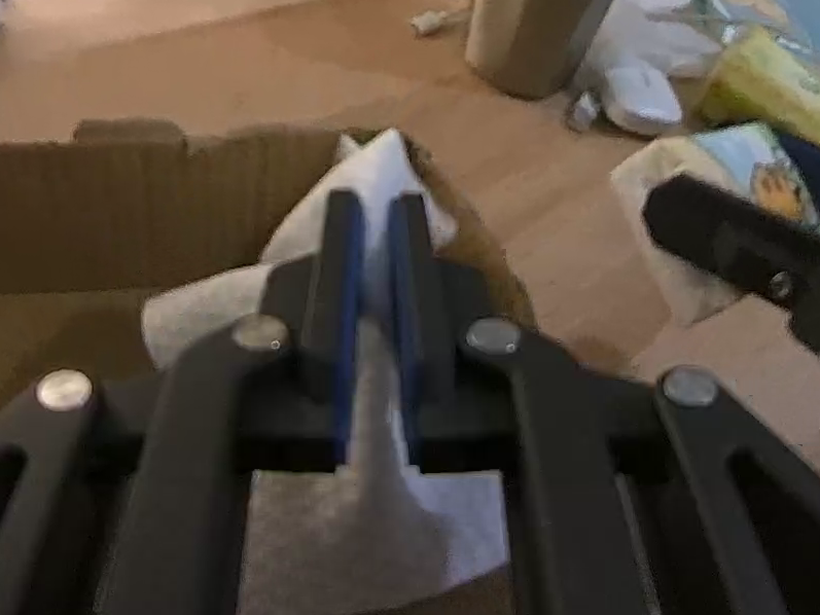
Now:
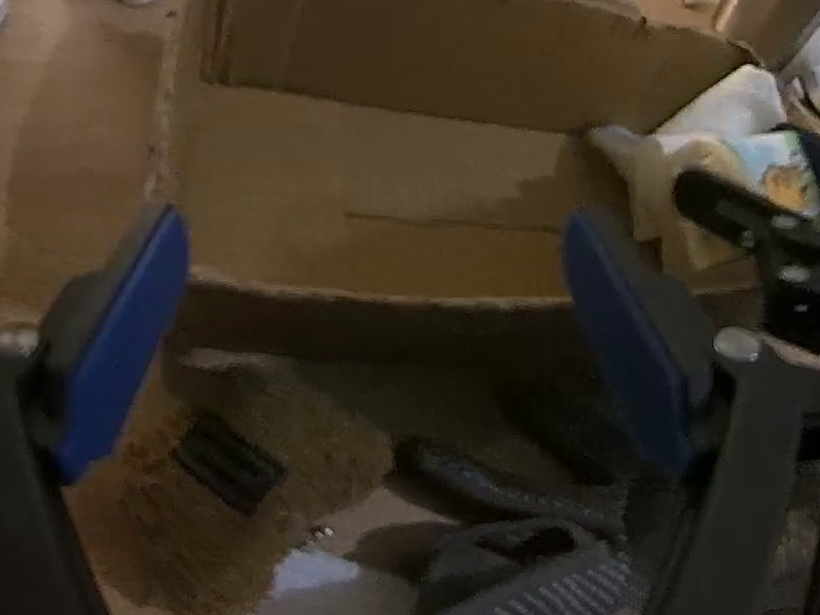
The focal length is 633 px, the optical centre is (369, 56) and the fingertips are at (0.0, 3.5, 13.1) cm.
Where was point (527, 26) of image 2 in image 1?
[26, 184]
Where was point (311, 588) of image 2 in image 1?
out of view
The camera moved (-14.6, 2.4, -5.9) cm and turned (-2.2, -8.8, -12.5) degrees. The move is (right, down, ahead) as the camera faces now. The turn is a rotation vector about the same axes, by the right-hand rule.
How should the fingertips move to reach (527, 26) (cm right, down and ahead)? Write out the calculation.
Same point in image 1: (26, 184)
Lens distortion: too large to triangulate
Depth ~ 24.5 cm
Right of the camera = (x - centre x) * depth / focal length = (527 - 369) * 24.5 / 633 = 6.1 cm
Down from the camera = (y - centre y) * depth / focal length = (26 - 56) * 24.5 / 633 = -1.2 cm
Offset = (right, down, depth) - fingertips = (6.1, -1.2, 24.5) - (0.0, 3.5, 13.1) = (6.1, -4.7, 11.4) cm
Between the fingers? no
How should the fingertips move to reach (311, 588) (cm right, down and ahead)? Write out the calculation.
Same point in image 1: out of view, so can't triangulate
Depth ~ 11.8 cm
Right of the camera ~ -1.5 cm
Down from the camera ~ 13.6 cm
Offset = (right, down, depth) - fingertips = (-1.5, 13.6, 11.8) - (0.0, 3.5, 13.1) = (-1.5, 10.1, -1.3) cm
Between the fingers? no
